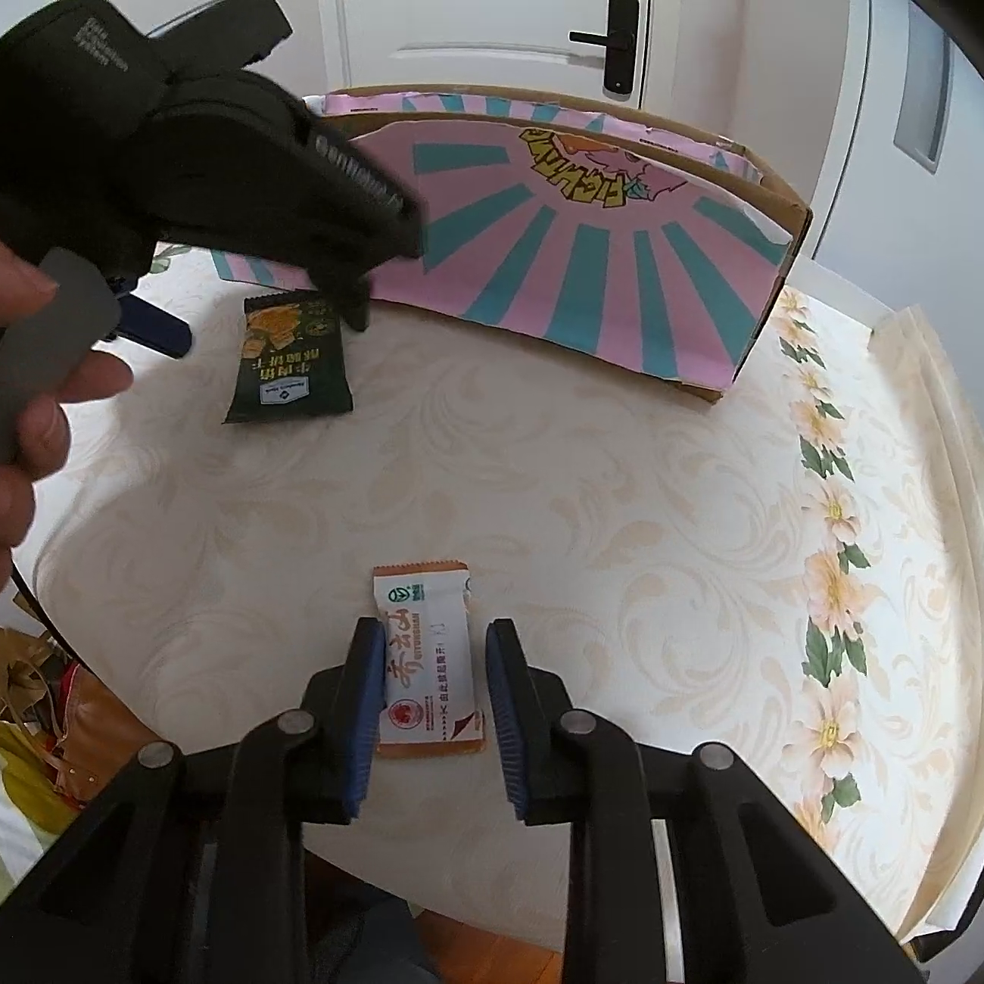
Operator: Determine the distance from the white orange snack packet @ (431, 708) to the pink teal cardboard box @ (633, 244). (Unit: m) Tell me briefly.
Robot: Approximately 0.171 m.
